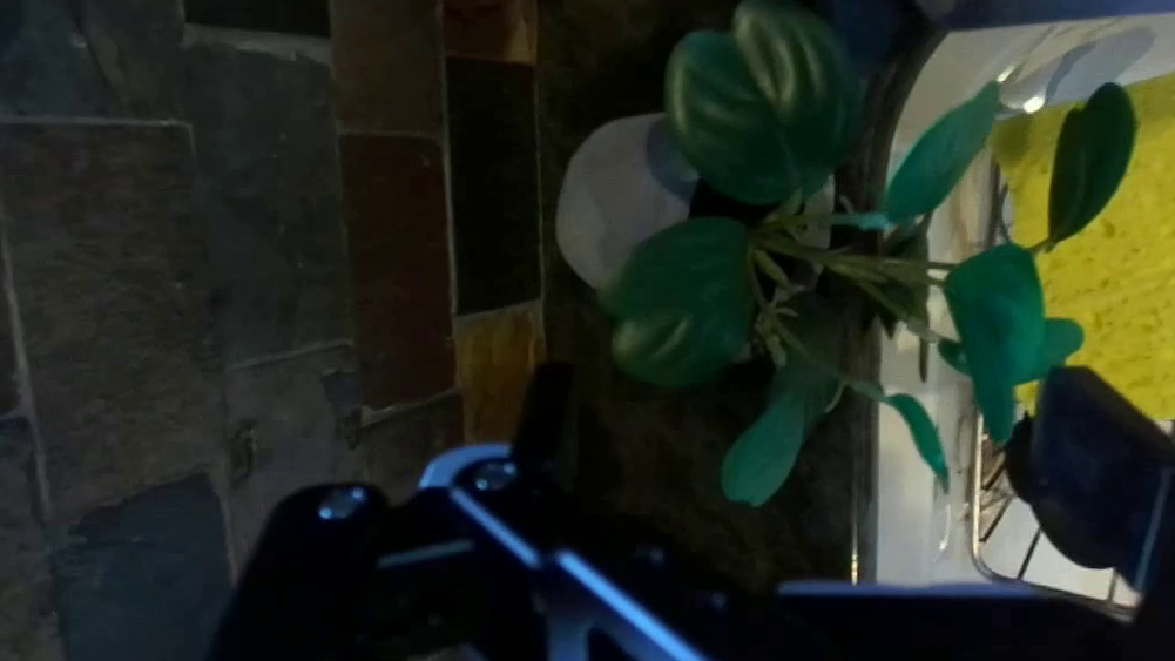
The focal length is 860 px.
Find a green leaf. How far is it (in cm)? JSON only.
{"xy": [762, 82], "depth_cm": 21.2}
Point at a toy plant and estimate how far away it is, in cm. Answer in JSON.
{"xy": [710, 299], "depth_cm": 23.7}
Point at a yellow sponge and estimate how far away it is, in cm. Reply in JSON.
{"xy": [1133, 272], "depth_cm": 29.4}
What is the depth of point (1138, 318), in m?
0.296
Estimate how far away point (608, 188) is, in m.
0.265
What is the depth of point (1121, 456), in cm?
13.2
